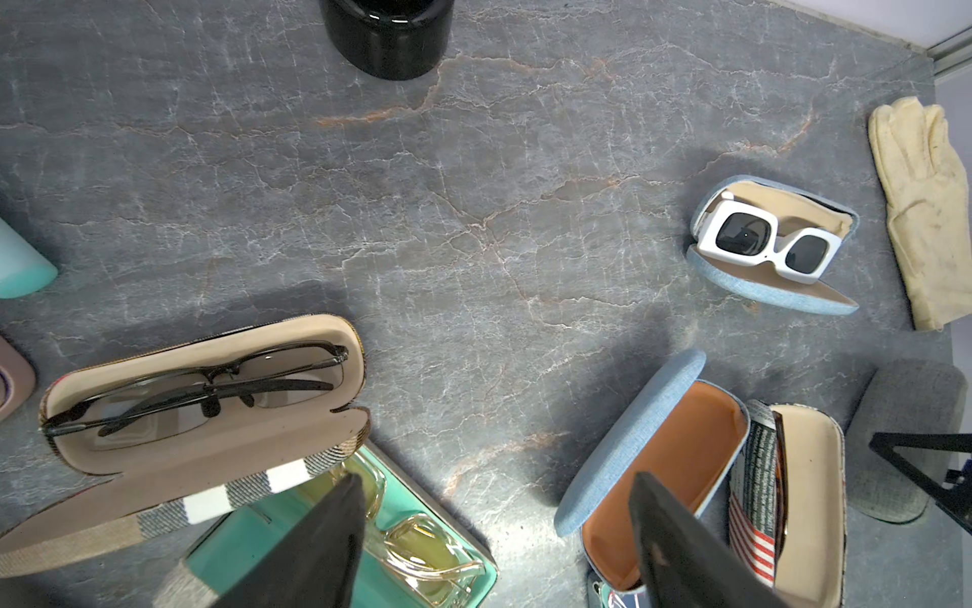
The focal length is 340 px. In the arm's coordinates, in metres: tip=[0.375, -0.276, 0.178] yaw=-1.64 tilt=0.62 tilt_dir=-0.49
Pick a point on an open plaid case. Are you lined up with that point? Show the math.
Open plaid case: pixel (218, 446)
Spot straight below the gripper: (427, 395)
Gap right in the image: about -0.121 m
Gap up in the image: about -0.018 m
Image right, in the arm's axes = (cos(yaw), sin(yaw)) = (cos(-1.64), sin(-1.64)) = (-0.069, -0.998)
Image up, in the arm's axes = (-sin(yaw), cos(yaw)) = (0.998, -0.069)
Move = gap right * image right + gap up * image up = -0.121 * (-0.069, -0.998) + (-0.018) * (0.998, -0.069) = (-0.010, 0.122) m
New position = tip + move = (0.375, -0.276) + (-0.010, 0.122) = (0.365, -0.154) m
Length of the move = sqrt((-0.010)^2 + 0.122^2) = 0.122 m
Lined up (within 0.02 m)? 0.122 >= 0.02, so no
